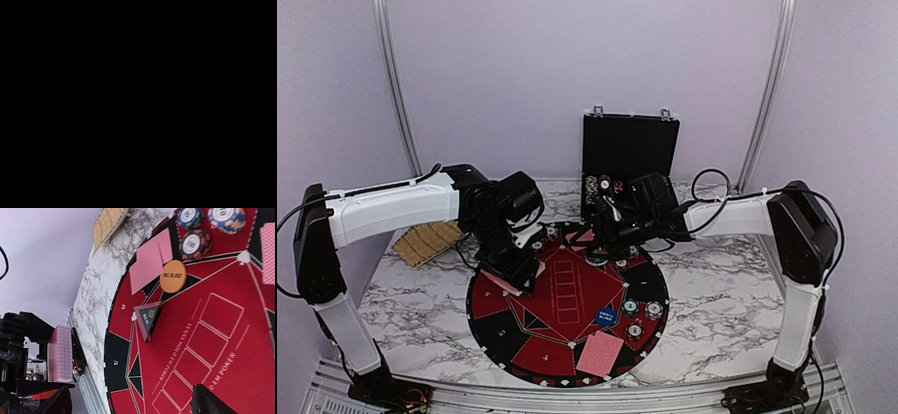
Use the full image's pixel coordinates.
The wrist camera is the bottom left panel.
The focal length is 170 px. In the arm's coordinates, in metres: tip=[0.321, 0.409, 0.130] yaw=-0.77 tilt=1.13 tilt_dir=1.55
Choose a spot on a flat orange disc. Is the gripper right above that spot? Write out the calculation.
Flat orange disc: pixel (173, 276)
Where the gripper would land: (217, 374)
Error right in the image ≈ -0.047 m
Error up in the image ≈ 0.133 m
Image right, in the arm's axes = (cos(yaw), sin(yaw)) = (cos(-0.77), sin(-0.77)) = (0.718, -0.696)
Image up, in the arm's axes = (-sin(yaw), cos(yaw)) = (0.696, 0.718)
Move = error right × image right + error up × image up = -0.047 × (0.718, -0.696) + 0.133 × (0.696, 0.718) = (0.059, 0.128) m
Target = tip + move = (0.321, 0.409) + (0.059, 0.128) = (0.380, 0.537) m
Distance to move = √(0.059² + 0.128²) = 0.141 m
Lined up (within 0.02 m)? 0.141 ≥ 0.02, so no
